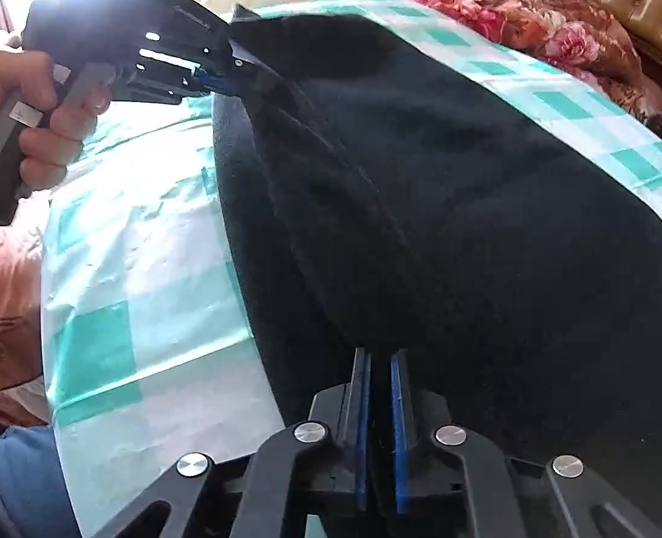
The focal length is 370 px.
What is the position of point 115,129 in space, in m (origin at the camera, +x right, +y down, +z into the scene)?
(-0.196, -0.121, 0.278)

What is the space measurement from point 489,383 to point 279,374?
0.09m

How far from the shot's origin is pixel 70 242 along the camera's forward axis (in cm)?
20.0

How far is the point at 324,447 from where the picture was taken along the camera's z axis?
0.08 meters

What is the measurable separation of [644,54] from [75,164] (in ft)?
4.85

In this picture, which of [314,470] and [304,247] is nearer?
[314,470]

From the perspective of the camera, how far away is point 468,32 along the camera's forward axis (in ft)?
1.60

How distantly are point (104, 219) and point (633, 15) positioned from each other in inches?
59.47

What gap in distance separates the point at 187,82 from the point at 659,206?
384 mm

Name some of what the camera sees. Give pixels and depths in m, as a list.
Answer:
- pants [499, 231]: 0.188 m
- checked cloth [135, 255]: 0.190 m
- red floral quilt [499, 6]: 0.643 m

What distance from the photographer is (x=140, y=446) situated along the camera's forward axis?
5.10 inches

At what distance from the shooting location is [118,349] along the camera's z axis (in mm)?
157

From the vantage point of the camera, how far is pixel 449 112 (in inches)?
10.13

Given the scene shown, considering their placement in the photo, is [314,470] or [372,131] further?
[372,131]

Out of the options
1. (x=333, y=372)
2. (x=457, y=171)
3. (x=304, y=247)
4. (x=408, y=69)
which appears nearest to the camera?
(x=333, y=372)

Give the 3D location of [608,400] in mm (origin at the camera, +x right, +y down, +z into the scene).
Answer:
(125, 61, 130)

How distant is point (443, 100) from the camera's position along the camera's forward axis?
27.1 centimetres

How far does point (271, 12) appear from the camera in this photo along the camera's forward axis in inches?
18.16
